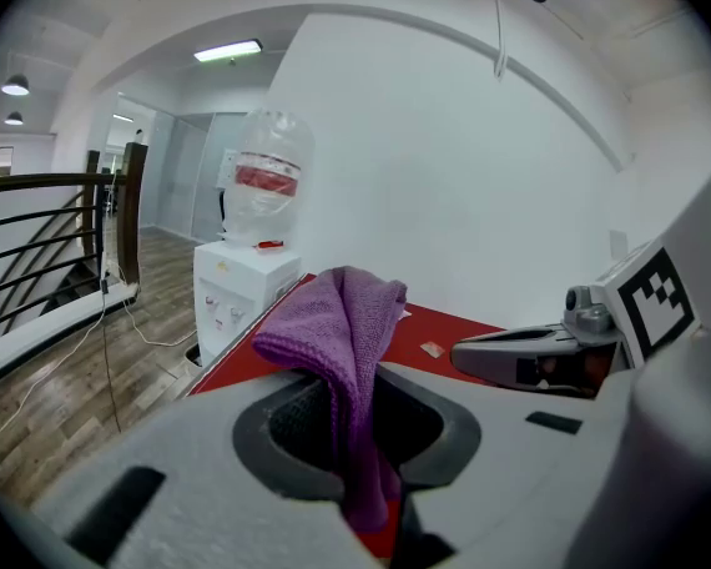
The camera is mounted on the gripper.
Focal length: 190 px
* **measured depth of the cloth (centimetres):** 10
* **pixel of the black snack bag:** not found
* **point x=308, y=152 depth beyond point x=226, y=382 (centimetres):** 29
